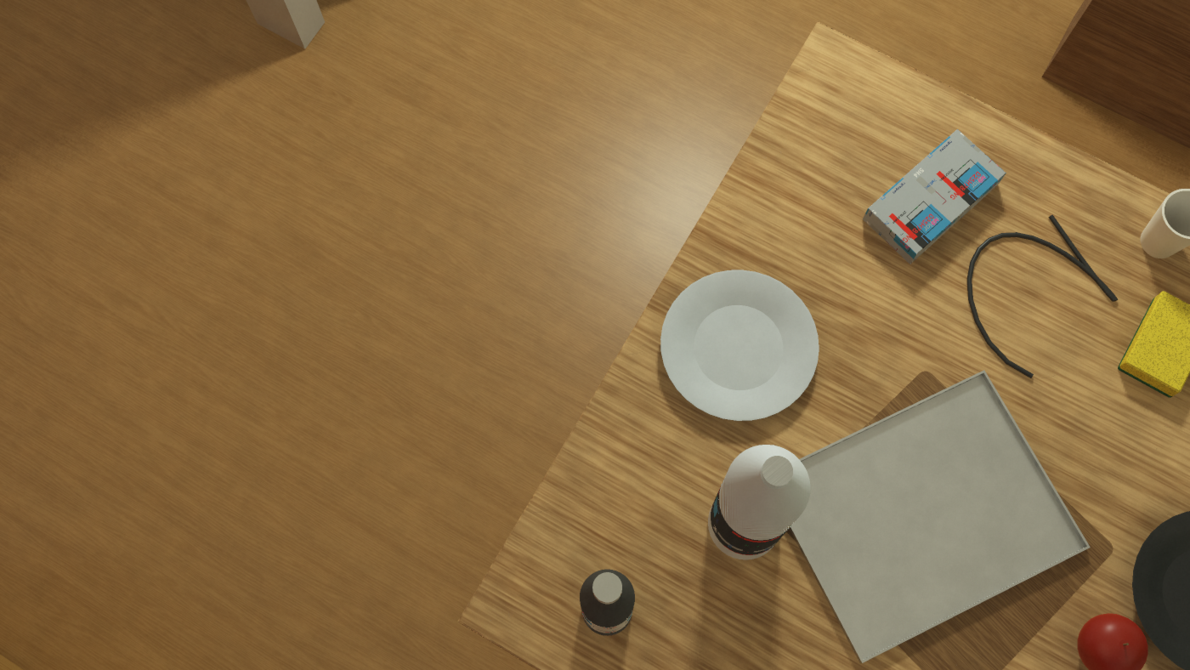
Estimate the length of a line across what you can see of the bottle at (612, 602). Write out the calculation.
True size ≈ 5.8 cm
Opposite edges: (580, 602), (634, 602)
Size in the image = 634 − 580 = 54 px
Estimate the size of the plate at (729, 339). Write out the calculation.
True size ≈ 19.6 cm
Opposite edges: (670, 307), (808, 382)
Size in the image = √((808 − 670)² + (382 − 307)²) = 157 px
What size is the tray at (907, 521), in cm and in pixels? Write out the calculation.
True size ≈ 31.2 cm
Opposite edges: (812, 570), (1036, 456)
Size in the image = √((1036 − 812)² + (570 − 456)²) = 251 px
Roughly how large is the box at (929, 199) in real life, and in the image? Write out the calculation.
True size ≈ 17.5 cm
Opposite edges: (885, 240), (982, 152)
Size in the image = √((982 − 885)² + (240 − 152)²) = 131 px
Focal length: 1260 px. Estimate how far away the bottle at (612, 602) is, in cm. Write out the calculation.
Distance = focal length × true size ÷ size in the image = 1260 × 5.8 ÷ 54 = 135.3 cm
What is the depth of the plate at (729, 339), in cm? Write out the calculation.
Distance = focal length × true size ÷ size in the image = 1260 × 19.6 ÷ 157 = 157.3 cm
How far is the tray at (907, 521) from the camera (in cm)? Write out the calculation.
Distance = focal length × true size ÷ size in the image = 1260 × 31.2 ÷ 251 = 156.6 cm
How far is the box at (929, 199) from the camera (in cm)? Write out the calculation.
Distance = focal length × true size ÷ size in the image = 1260 × 17.5 ÷ 131 = 168.3 cm
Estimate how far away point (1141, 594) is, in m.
1.475
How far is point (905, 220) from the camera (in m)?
1.603
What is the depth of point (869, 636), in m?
1.478
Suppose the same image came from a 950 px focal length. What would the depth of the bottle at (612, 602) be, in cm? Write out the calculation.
Distance = focal length × true size ÷ size in the image = 950 × 5.8 ÷ 54 = 102.0 cm
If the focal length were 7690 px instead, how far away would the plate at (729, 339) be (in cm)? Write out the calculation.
Distance = focal length × true size ÷ size in the image = 7690 × 19.6 ÷ 157 = 960.0 cm
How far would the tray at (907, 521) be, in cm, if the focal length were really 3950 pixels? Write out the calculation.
Distance = focal length × true size ÷ size in the image = 3950 × 31.2 ÷ 251 = 491.0 cm
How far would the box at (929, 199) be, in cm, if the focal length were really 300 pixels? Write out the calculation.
Distance = focal length × true size ÷ size in the image = 300 × 17.5 ÷ 131 = 40.1 cm
